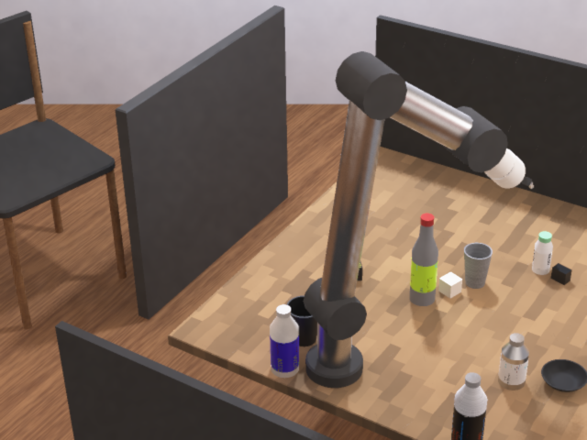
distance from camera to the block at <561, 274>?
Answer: That's 2.71m.
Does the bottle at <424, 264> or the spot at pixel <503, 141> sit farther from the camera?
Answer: It would be the bottle at <424, 264>.
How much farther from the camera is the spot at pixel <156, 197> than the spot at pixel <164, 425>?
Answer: 1.34m more distance.
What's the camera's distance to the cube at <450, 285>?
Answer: Depth: 2.66m.
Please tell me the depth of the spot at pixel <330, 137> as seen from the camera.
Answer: It's roughly 4.67m from the lens.
